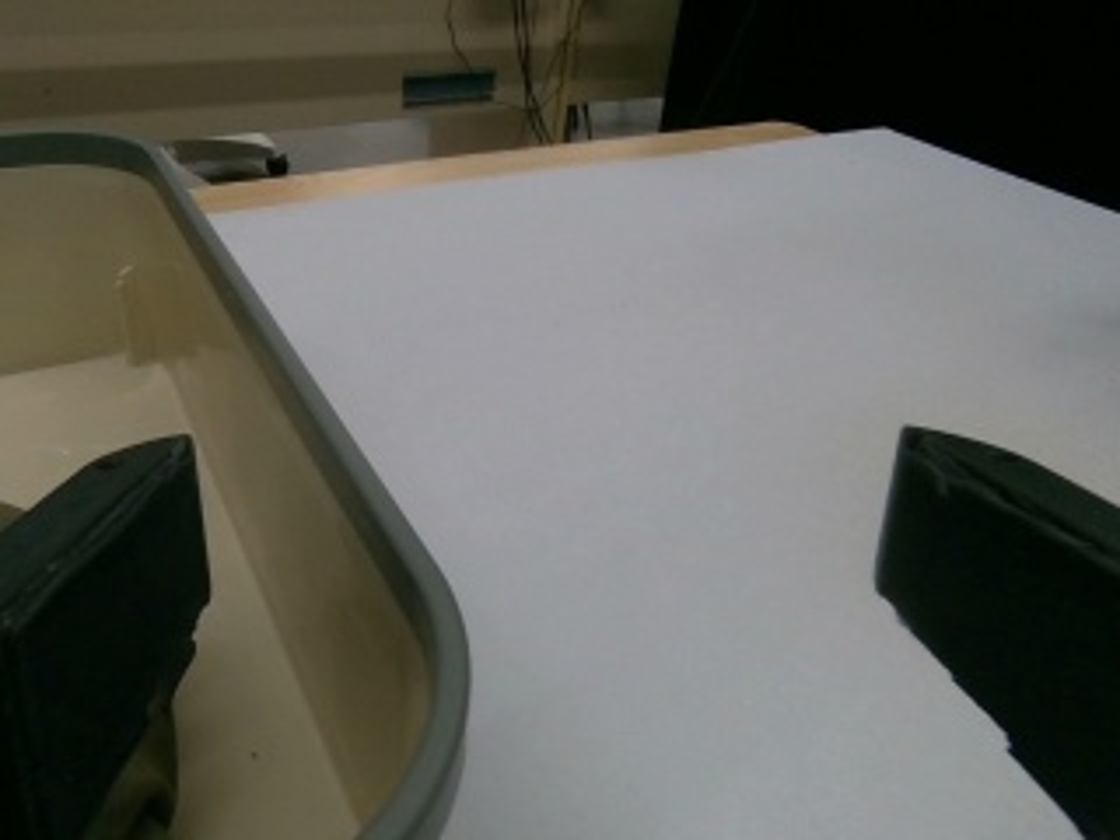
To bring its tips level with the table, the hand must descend 10.4 cm.
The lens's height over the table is 17.8 cm.
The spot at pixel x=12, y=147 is 8.6 cm above the table.
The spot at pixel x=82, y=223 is 5.9 cm above the table.
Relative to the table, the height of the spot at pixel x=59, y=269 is 4.3 cm.
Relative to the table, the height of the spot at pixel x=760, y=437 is 0.0 cm.
